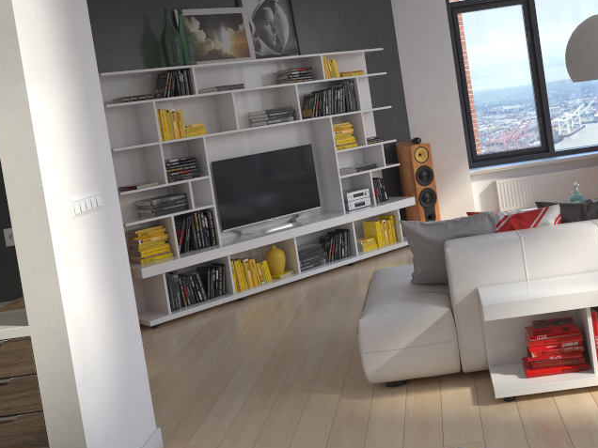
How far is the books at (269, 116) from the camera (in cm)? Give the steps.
Edges: (249, 120), (294, 112)
Actual size: about 42.7 cm
Size in pixels = sqrt((294 - 249)^2 + (120 - 112)^2) = 46 px
Focal length: about 830 px
Distance from the camera = focal length * actual size / size in pixels = 830 * 42.7 / 46 = 770.5 cm
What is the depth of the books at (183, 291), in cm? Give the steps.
Edges: (182, 274), (185, 306)
Actual size: about 26.6 cm
Size in pixels = sqrt((185 - 182)^2 + (306 - 274)^2) = 32 px
Distance from the camera = focal length * actual size / size in pixels = 830 * 26.6 / 32 = 689.9 cm
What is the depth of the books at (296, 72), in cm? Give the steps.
Edges: (277, 72), (312, 72)
Actual size: about 33.4 cm
Size in pixels = 312 - 277 = 35 px
Distance from the camera = focal length * actual size / size in pixels = 830 * 33.4 / 35 = 792.1 cm
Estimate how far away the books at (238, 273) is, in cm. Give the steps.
Edges: (236, 259), (242, 291)
Actual size: about 28.2 cm
Size in pixels = sqrt((242 - 236)^2 + (291 - 259)^2) = 33 px
Distance from the camera = focal length * actual size / size in pixels = 830 * 28.2 / 33 = 709.3 cm
